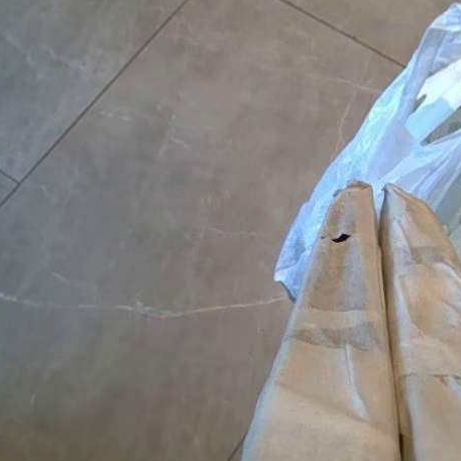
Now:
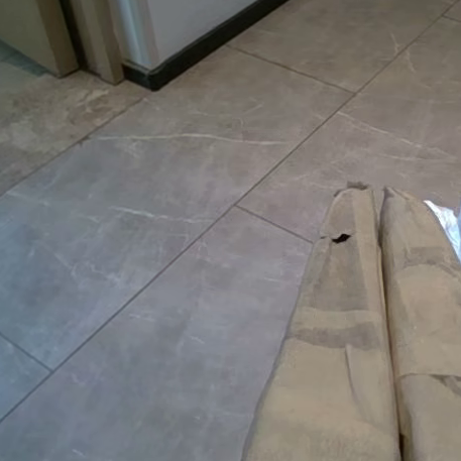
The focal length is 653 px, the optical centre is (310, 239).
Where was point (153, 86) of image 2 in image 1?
out of view
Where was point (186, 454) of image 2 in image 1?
[176, 278]
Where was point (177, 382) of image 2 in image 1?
[161, 196]
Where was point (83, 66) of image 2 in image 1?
out of view
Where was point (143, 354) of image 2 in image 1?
[121, 162]
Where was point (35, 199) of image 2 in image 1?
out of view
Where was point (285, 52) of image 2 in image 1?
out of view
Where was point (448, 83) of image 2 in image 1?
out of view
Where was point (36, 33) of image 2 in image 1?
out of view
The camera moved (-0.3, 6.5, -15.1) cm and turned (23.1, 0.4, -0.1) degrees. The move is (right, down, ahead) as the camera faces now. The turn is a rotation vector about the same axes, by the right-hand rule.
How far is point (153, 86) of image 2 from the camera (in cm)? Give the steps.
Same point in image 1: out of view, so can't triangulate
Estimated depth ≈ 139.2 cm
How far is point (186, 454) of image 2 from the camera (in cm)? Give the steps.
Same point in image 1: (176, 278)
Lens distortion: small
With the camera's turn undone = (176, 278) rotated by (-23.1, -0.4, 0.1) degrees = (155, 565)
Shift in y = 565 - 454 = 111 px
Pixels from centre = 565 - 239 = 326 px
Depth = (focal length · move down - pixels from centre · move ahead) / shift = (653 · 6.5 - 326 · (-15.1)) / 111 = (4244.5 - (-4922.6)) / 111 = 9167.1 / 111 = 82.6 cm
